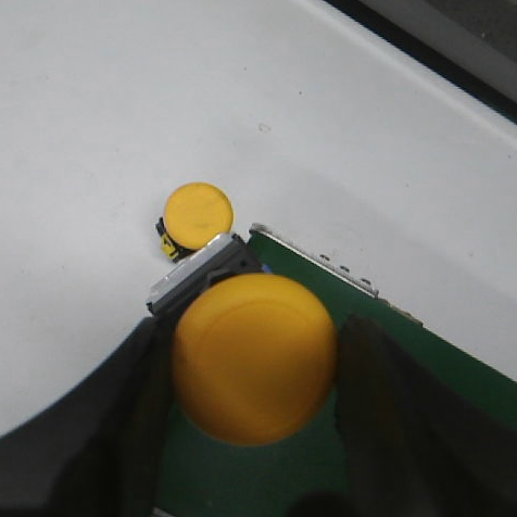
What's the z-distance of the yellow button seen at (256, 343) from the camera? 119 millimetres.
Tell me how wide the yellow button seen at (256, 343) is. 37 millimetres.
